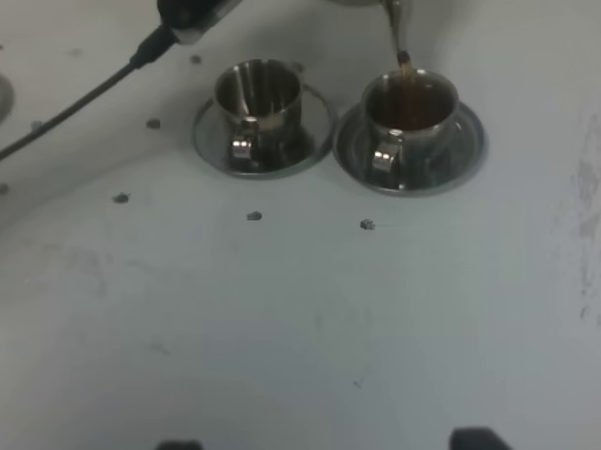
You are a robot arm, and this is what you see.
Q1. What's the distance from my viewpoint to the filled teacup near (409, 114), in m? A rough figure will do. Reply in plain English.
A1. I'd estimate 0.51 m.

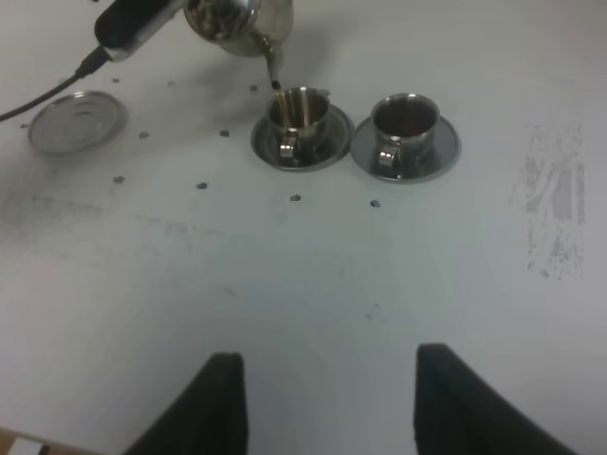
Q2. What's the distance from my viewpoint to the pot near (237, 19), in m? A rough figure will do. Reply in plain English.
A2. I'd estimate 0.44 m.

